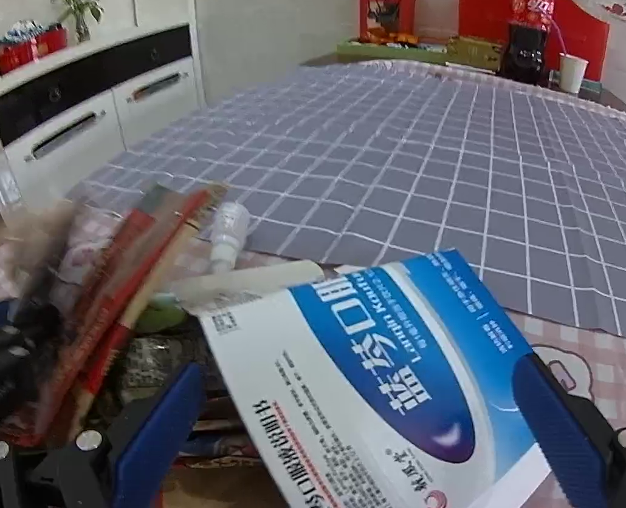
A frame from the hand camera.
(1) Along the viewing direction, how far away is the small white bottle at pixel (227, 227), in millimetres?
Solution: around 249 millimetres
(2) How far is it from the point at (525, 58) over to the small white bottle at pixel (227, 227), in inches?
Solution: around 32 inches
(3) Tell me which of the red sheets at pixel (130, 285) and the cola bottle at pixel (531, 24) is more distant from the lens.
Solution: the cola bottle
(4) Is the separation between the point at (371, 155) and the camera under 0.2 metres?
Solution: no
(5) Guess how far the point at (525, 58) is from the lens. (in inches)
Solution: around 26 inches
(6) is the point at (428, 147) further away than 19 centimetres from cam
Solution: yes
